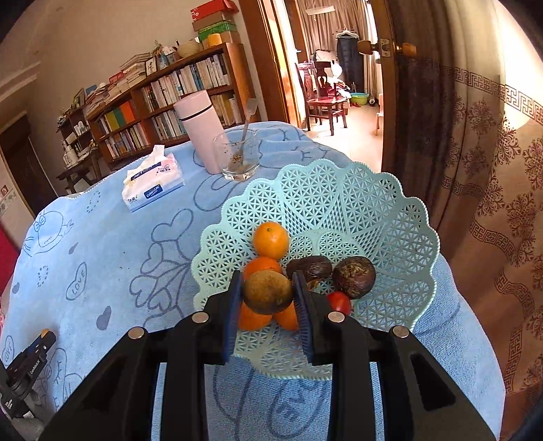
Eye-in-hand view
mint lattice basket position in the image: 390,211
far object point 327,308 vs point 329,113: Point 329,113
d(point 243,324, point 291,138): 15.5 in
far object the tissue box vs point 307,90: Point 307,90
